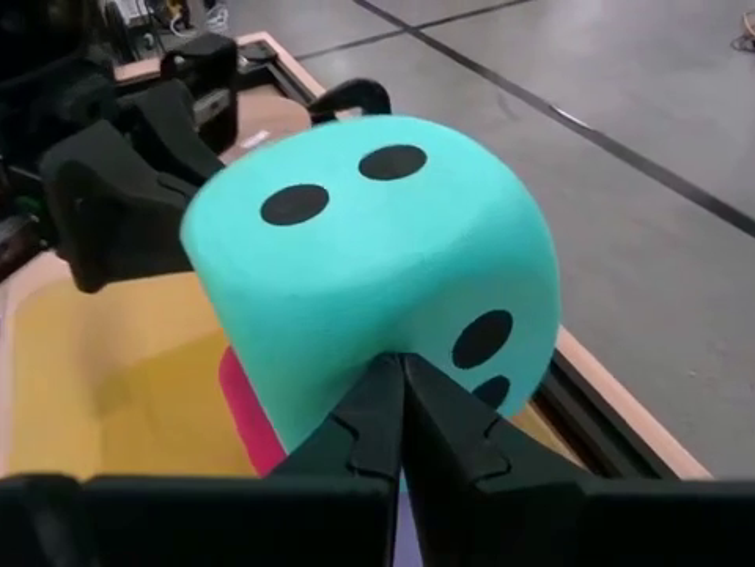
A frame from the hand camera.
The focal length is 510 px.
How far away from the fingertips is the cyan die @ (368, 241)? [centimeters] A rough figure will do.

3 centimeters

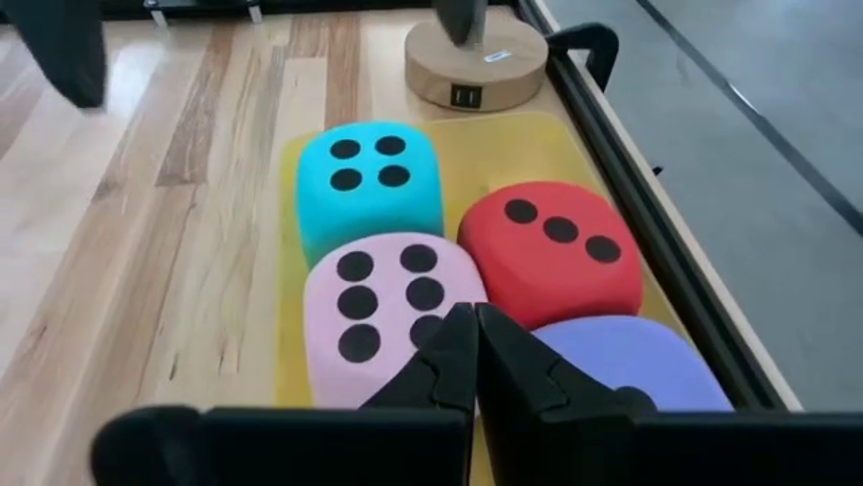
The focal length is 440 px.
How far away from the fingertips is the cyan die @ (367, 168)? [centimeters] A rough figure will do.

15 centimeters

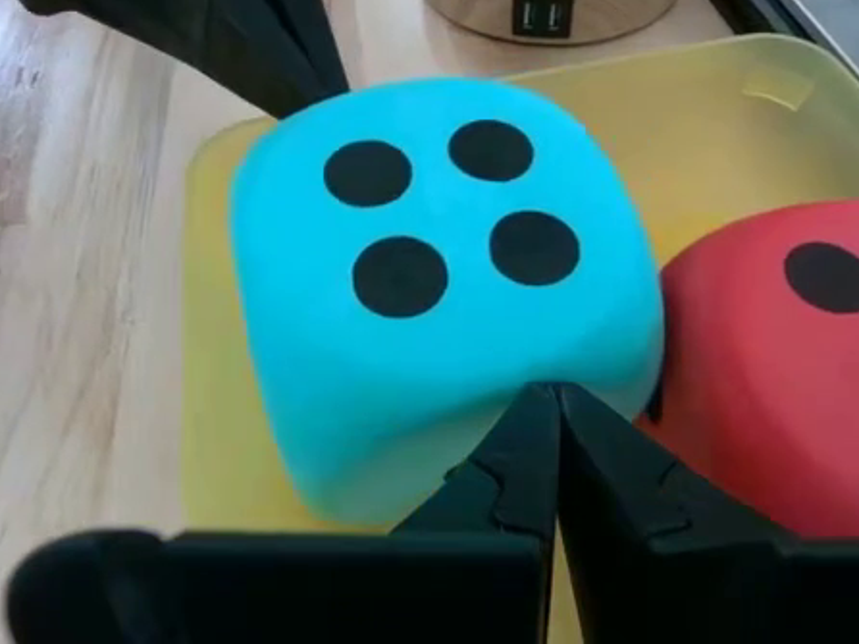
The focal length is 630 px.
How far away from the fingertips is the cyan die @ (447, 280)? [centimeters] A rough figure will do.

3 centimeters

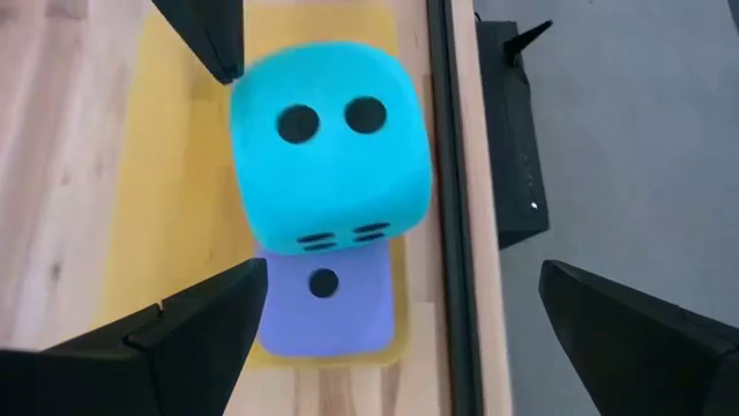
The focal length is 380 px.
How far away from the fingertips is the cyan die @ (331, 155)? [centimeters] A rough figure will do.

6 centimeters

